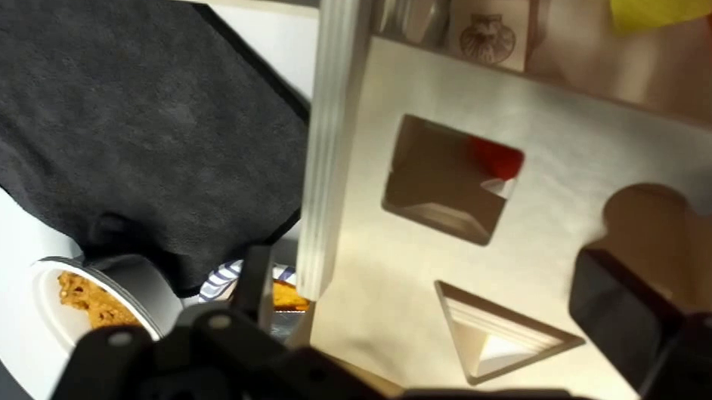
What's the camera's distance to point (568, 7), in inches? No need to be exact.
10 in
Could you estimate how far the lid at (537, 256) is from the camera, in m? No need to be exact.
0.17 m
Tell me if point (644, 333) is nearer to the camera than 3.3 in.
no
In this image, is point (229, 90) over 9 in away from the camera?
yes
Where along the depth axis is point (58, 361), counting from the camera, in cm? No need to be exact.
67 cm
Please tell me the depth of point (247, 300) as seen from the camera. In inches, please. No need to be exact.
5 in
